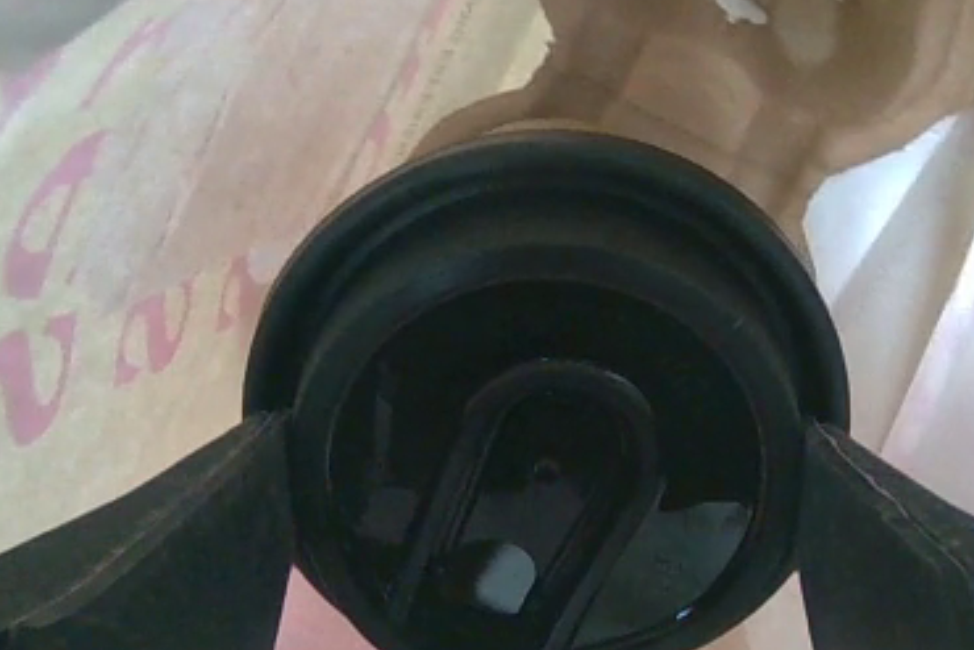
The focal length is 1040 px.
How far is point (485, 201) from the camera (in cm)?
13.4
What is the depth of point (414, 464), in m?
0.14
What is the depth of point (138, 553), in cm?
9.3
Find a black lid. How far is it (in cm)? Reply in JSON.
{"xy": [551, 351], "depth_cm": 13.5}
